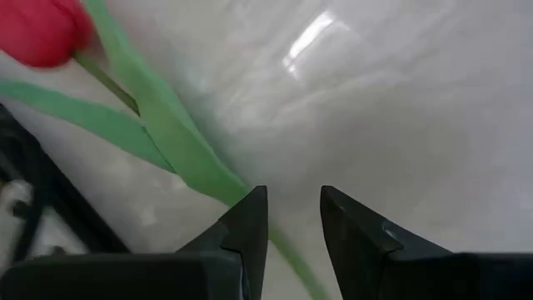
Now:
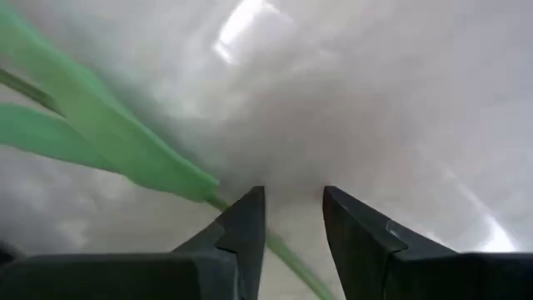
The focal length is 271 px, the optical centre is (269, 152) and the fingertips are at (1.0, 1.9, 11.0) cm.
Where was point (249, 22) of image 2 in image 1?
[318, 38]
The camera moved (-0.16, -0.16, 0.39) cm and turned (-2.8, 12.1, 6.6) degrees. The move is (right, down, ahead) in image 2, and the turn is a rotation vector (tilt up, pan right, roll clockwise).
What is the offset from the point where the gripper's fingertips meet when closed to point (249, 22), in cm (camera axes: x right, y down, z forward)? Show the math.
Match in image 1: (318, 38)
Lens distortion: small
With the camera's turn undone = (318, 38) rotated by (2.8, -12.1, -6.6) degrees = (246, 22)
Shift in x = 246 − 249 = -3 px, too small to triangulate
Estimated depth ≈ 9.6 cm
Right of the camera = (x − centre x) × depth / focal length = (249 − 269) × 9.6 / 271 = -0.7 cm
Down from the camera = (y − centre y) × depth / focal length = (22 − 152) × 9.6 / 271 = -4.6 cm
From the fingertips = (right, down, depth) − fingertips = (-0.7, -4.6, 9.6) − (1.0, 1.9, 11.0) = (-1.7, -6.5, -1.4) cm
Between the fingers? no
